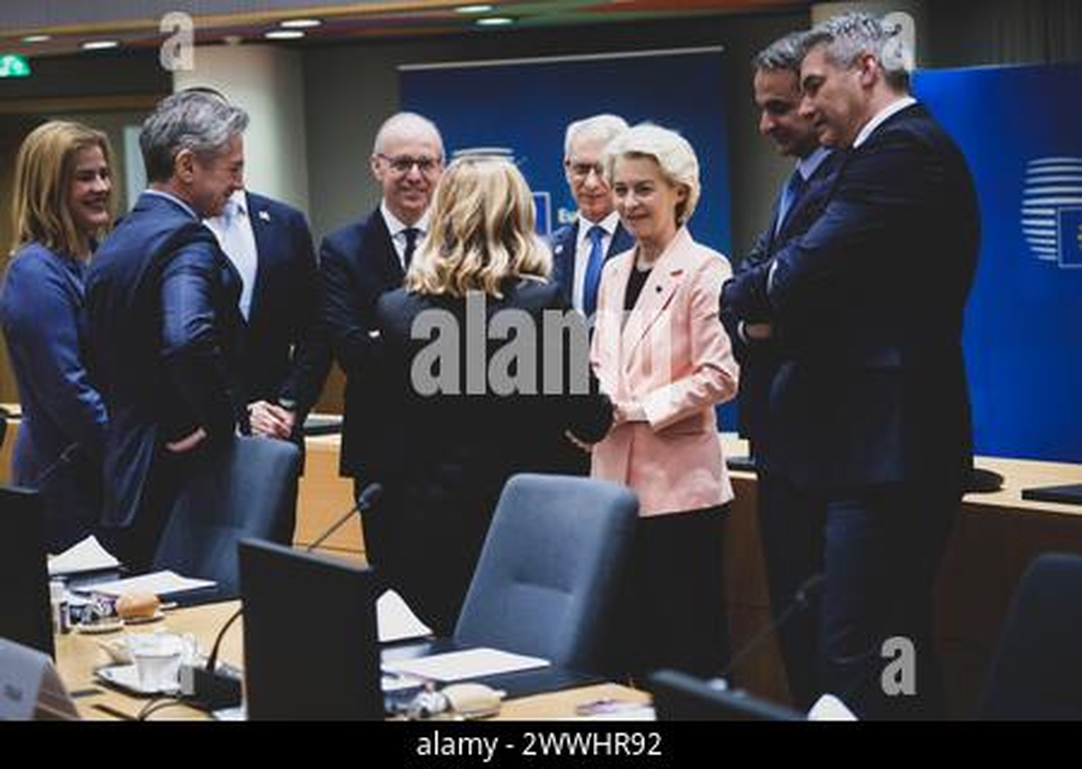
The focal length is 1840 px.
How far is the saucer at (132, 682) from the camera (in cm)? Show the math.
Endpoints: (97, 667), (173, 695)
Actual size: about 13.4 cm
Size in pixels = sqrt((173 - 97)^2 + (695 - 667)^2) = 81 px
Depth = focal length * actual size / size in pixels = 1840 * 13.4 / 81 = 304.4 cm
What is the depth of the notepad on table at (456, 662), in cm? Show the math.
Endpoints: (382, 669), (549, 662)
Actual size: about 28.0 cm
Size in pixels = sqrt((549 - 382)^2 + (669 - 662)^2) = 167 px
Depth = focal length * actual size / size in pixels = 1840 * 28.0 / 167 = 308.5 cm
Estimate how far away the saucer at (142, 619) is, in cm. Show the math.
Endpoints: (121, 620), (165, 613)
Actual size: about 8.4 cm
Size in pixels = sqrt((165 - 121)^2 + (620 - 613)^2) = 45 px
Depth = focal length * actual size / size in pixels = 1840 * 8.4 / 45 = 343.5 cm
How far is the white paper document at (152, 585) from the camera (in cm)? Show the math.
Endpoints: (87, 590), (216, 583)
Actual size: about 27.0 cm
Size in pixels = sqrt((216 - 87)^2 + (590 - 583)^2) = 129 px
Depth = focal length * actual size / size in pixels = 1840 * 27.0 / 129 = 385.1 cm
